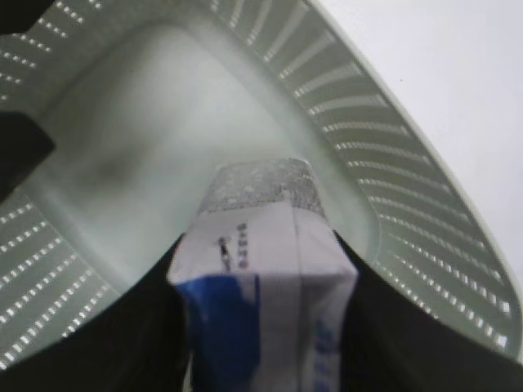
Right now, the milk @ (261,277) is 3.9 cm from the gripper tips.
